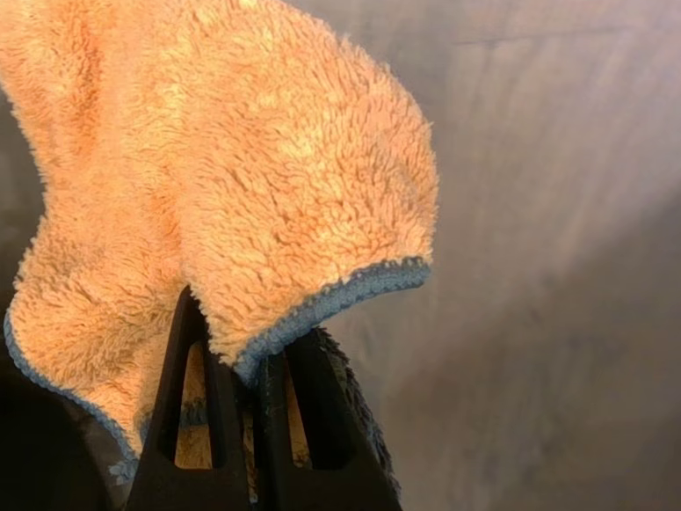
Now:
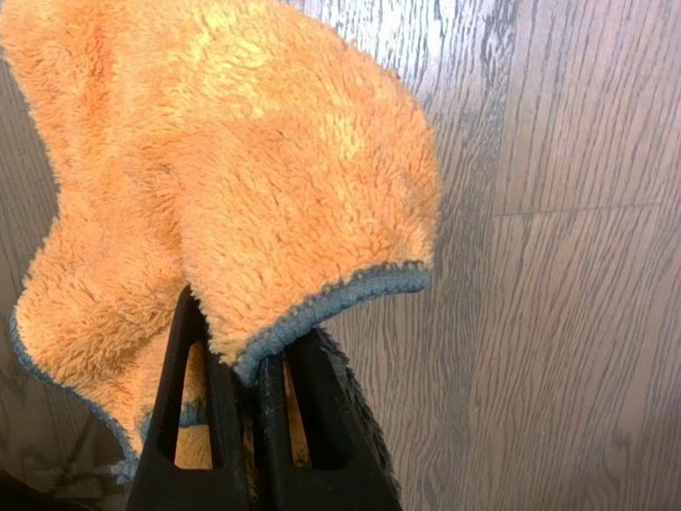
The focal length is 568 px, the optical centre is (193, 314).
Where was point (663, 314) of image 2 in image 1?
[611, 152]
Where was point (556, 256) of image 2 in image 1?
[516, 91]
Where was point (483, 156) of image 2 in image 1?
out of view
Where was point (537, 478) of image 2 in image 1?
[467, 320]
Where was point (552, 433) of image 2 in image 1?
[487, 276]
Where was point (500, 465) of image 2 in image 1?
[434, 310]
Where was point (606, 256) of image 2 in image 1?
[567, 90]
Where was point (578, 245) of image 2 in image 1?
[540, 78]
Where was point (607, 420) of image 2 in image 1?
[540, 262]
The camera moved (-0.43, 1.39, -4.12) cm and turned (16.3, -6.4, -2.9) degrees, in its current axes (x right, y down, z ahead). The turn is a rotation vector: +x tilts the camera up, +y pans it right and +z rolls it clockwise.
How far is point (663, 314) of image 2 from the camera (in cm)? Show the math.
Match in image 1: (611, 152)
Lens distortion: too large to triangulate
Depth ≈ 45.0 cm
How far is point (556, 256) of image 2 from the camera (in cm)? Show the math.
Match in image 1: (516, 91)
Lens distortion: small
With the camera's turn undone = (516, 91) rotated by (-16.3, 6.4, 2.9) degrees = (588, 272)
Disparity in x = 588 - 556 = 32 px
Pixels from centre = 588 - 193 = 395 px
Depth = (focal length · move right - pixels from centre · move ahead) / disparity = (568 · (-0.43) - 395 · (-4.12)) / 32 = (-244.24 - (-1627.4)) / 32 = 1383.16 / 32 = 43.2 cm
